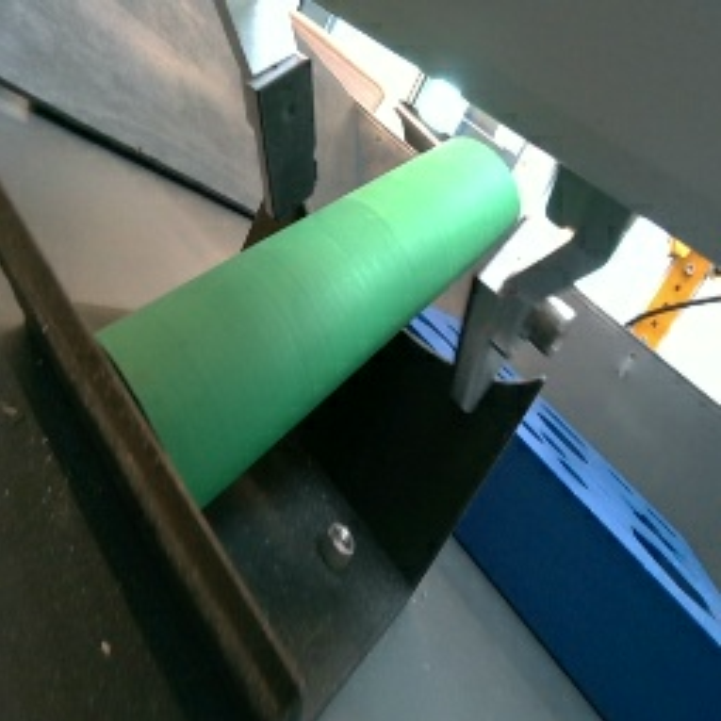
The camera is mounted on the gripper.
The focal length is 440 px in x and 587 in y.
greater camera distance (the dark fixture at (x=323, y=566), the spot at pixel (x=89, y=380)) ... The dark fixture at (x=323, y=566).
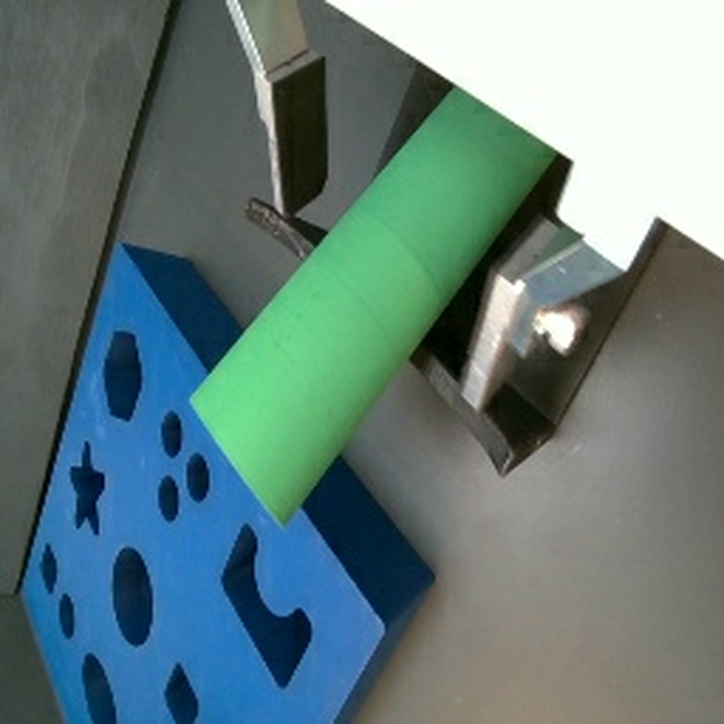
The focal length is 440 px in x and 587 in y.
greater camera distance (the spot at pixel (x=354, y=386), the blue board at (x=171, y=538)) ... The blue board at (x=171, y=538).
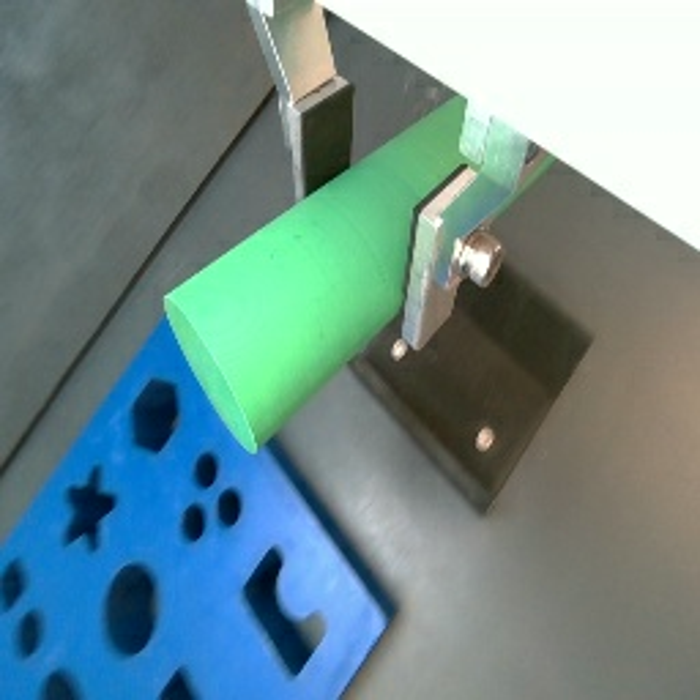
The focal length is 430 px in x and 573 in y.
greater camera distance (the spot at pixel (x=45, y=321), the spot at pixel (x=540, y=397)) ... The spot at pixel (x=45, y=321).
